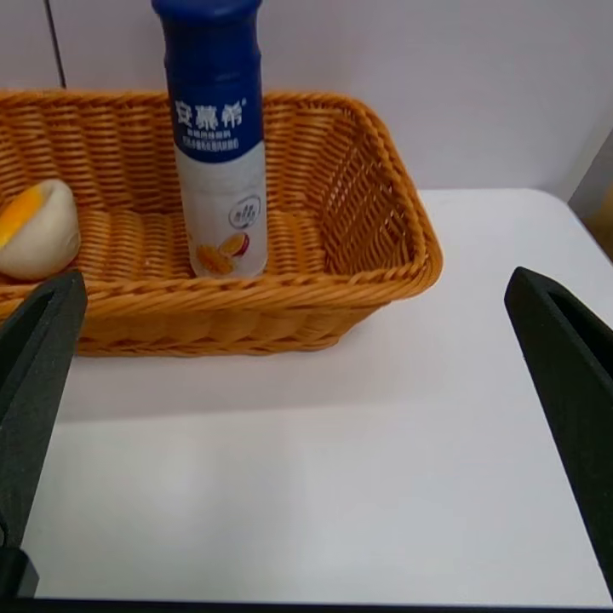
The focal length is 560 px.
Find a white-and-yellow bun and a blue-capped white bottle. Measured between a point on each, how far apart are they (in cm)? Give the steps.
White-and-yellow bun: at (35, 231), depth ≈ 34.2 cm
Blue-capped white bottle: at (209, 26), depth ≈ 23.4 cm
Gap across the image ≈ 13.5 cm
Depth gap = 34.2 − 23.4 = 10.8 cm
Straight-line distance = √(gap across the image² + depth gap²) = √(13.5² + 10.8²) = 17.3 cm
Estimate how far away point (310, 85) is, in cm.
39.9
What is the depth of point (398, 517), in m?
0.289
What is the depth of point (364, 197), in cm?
36.3
